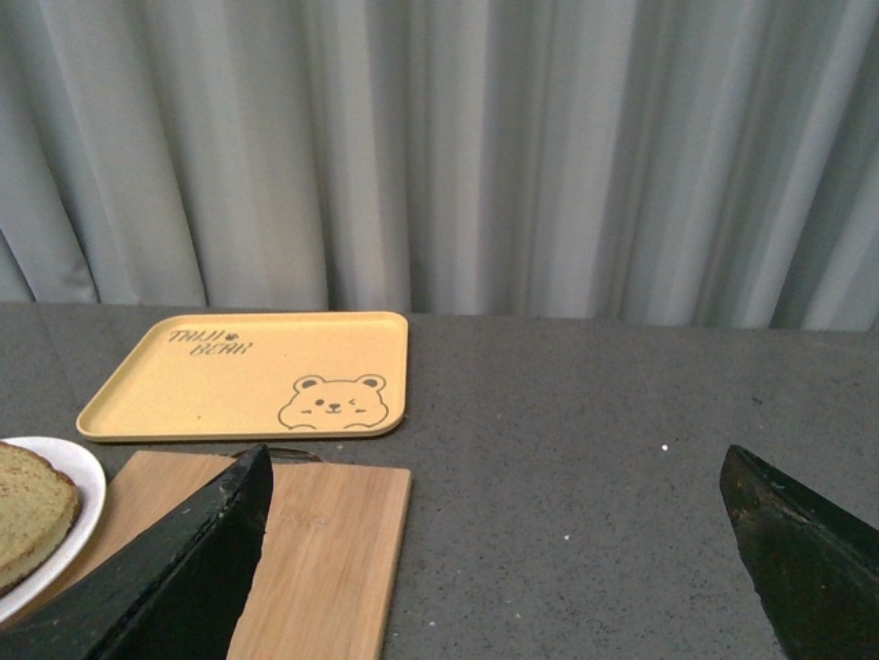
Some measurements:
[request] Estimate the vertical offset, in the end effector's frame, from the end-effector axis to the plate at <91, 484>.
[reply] Down: 24.7 centimetres
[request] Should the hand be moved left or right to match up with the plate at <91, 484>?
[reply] Left
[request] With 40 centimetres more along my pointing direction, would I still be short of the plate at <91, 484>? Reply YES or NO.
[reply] NO
